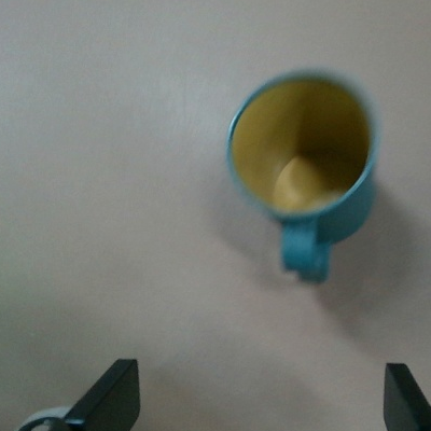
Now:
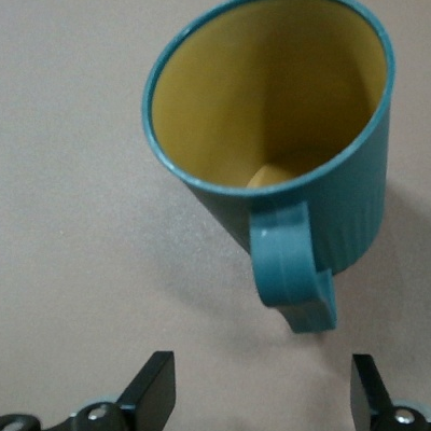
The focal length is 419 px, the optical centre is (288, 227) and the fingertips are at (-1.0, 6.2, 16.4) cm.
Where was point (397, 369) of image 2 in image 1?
[362, 309]
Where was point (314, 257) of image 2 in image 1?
[317, 243]
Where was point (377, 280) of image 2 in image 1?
[360, 251]
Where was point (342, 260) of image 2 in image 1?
[337, 237]
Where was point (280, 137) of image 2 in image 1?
[307, 144]
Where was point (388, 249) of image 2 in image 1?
[371, 232]
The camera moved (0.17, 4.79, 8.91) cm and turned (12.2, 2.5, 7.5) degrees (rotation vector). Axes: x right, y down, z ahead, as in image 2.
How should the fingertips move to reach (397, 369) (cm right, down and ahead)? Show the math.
Match in image 1: (362, 309)
Lens distortion: small
Corrected for the turn = (362, 309) rotated by (-12.2, -2.5, -7.5) degrees = (364, 396)
Shift in x = 364 - 397 = -33 px
Pixels from centre = 364 - 288 = 76 px
Depth = (focal length * move right - pixels from centre * move ahead) / shift = (419 * 0.17 - 76 * 8.91) / (-33) = (71.23 - 677.16) / (-33) = -605.93 / (-33) = 18.4 cm
Right of the camera = (x - centre x) * depth / focal length = (397 - 288) * 18.4 / 419 = 4.8 cm
Down from the camera = (y - centre y) * depth / focal length = (369 - 227) * 18.4 / 419 = 6.2 cm
From the fingertips = (right, down, depth) - fingertips = (4.8, 6.2, 18.4) - (-1.0, 6.2, 16.4) = (5.8, 0.0, 2.0) cm
Between the fingers? no
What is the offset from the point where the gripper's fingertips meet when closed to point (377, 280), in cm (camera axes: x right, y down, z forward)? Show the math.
Match in image 1: (360, 251)
Lens distortion: small
Corrected for the turn = (360, 251) rotated by (-12.2, -2.5, -7.5) degrees = (352, 333)
Shift in y = 333 - 280 = 53 px
Pixels from centre = 333 - 227 = 106 px
Depth = (focal length * move down - pixels from centre * move ahead) / shift = (419 * 4.79 - 106 * 8.91) / 53 = (2007.01 - 944.46) / 53 = 1062.55 / 53 = 20.0 cm
Right of the camera = (x - centre x) * depth / focal length = (377 - 288) * 20.0 / 419 = 4.2 cm
Down from the camera = (y - centre y) * depth / focal length = (280 - 227) * 20.0 / 419 = 2.5 cm
From the fingertips = (right, down, depth) - fingertips = (4.2, 2.5, 20.0) - (-1.0, 6.2, 16.4) = (5.2, -3.7, 3.6) cm
Between the fingers? no
